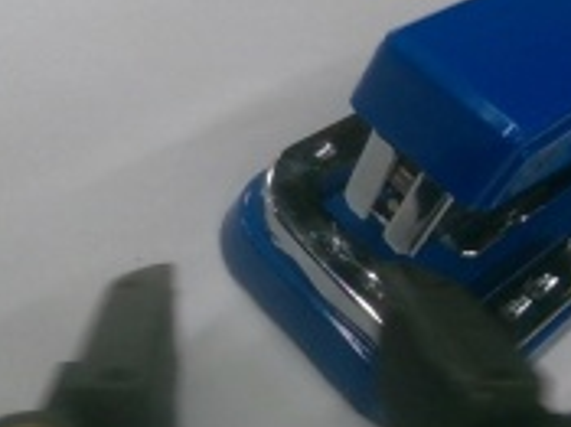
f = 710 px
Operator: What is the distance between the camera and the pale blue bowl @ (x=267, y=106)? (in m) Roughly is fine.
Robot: not in this picture
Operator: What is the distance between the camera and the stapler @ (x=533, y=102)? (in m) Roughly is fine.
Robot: 0.09 m
